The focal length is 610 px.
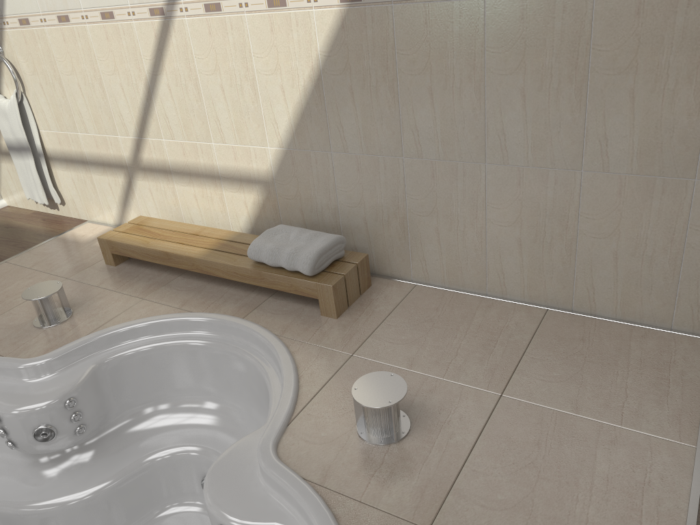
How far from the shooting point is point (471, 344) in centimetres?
196

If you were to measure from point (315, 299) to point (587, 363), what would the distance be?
3.28ft

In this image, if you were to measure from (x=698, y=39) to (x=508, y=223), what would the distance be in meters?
0.75

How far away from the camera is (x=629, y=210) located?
1.82 m

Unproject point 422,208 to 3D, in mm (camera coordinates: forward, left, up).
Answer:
(2196, -264, 197)

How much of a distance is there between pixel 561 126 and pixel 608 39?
27 cm

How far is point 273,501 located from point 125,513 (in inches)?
37.5

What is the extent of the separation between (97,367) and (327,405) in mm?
946

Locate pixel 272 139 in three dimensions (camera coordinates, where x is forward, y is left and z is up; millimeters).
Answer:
(2416, 309, 489)

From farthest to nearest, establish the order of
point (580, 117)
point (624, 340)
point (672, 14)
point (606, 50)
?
point (624, 340), point (580, 117), point (606, 50), point (672, 14)

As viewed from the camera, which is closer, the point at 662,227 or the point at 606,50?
the point at 606,50

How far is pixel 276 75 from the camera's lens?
2.27 metres

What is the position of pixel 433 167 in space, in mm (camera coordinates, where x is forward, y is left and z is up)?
(2098, -290, 330)

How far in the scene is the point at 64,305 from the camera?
2.44 metres

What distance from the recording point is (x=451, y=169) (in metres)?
2.07

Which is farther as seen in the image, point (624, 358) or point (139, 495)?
point (139, 495)

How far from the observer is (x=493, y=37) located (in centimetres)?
180

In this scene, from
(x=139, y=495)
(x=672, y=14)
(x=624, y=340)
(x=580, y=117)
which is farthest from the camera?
(x=139, y=495)

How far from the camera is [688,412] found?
1596 mm

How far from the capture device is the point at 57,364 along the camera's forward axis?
2.15 metres

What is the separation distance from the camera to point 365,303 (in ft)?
7.41

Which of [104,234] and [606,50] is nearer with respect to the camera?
[606,50]

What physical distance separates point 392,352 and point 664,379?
798mm
